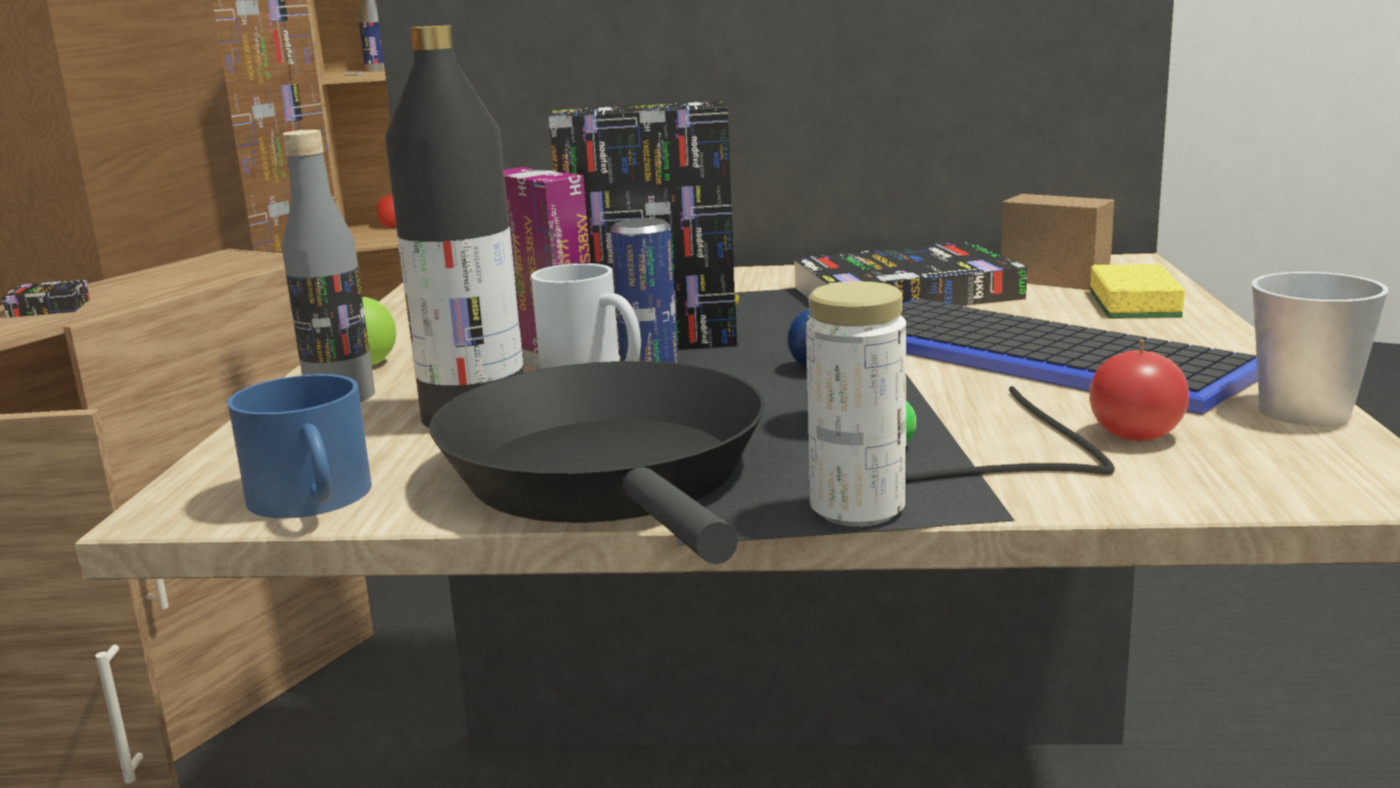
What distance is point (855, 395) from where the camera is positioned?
754 mm

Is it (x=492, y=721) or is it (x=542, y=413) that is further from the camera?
(x=492, y=721)

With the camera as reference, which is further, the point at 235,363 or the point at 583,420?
the point at 235,363

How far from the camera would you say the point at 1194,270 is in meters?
3.626

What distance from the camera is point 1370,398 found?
9.881ft

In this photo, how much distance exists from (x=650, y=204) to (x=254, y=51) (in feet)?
9.009

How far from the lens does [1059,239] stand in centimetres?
132.7

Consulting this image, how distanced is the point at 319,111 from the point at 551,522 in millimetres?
3205

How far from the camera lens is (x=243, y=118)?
3.472 meters

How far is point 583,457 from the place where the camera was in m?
0.916

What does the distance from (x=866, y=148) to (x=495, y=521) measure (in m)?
0.845

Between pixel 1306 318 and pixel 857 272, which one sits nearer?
pixel 1306 318

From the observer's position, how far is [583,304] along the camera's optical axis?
40.29 inches

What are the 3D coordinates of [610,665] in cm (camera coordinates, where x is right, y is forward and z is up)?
(-12.7, 175.3, -38.4)

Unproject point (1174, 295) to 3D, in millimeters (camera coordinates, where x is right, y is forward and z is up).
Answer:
(459, 1200, 95)

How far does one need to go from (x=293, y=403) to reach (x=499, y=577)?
851 mm

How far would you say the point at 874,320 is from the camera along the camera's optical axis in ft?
2.437

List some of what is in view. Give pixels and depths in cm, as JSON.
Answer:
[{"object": "pan", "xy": [605, 436], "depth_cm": 95.6}, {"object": "jar", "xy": [856, 402], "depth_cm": 75.6}]
